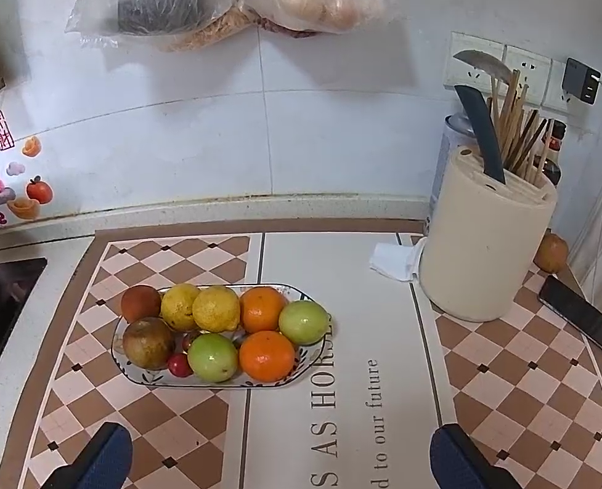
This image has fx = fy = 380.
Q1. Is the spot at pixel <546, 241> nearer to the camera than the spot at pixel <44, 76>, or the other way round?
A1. spot at pixel <44, 76>

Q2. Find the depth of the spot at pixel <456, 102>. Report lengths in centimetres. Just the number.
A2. 52.8

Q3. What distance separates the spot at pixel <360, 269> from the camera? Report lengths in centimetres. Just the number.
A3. 57.2

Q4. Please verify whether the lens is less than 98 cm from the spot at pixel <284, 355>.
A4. Yes.

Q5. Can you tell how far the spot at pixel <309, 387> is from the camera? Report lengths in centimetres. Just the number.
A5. 42.3

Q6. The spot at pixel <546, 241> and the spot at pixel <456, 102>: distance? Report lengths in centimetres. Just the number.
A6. 27.7

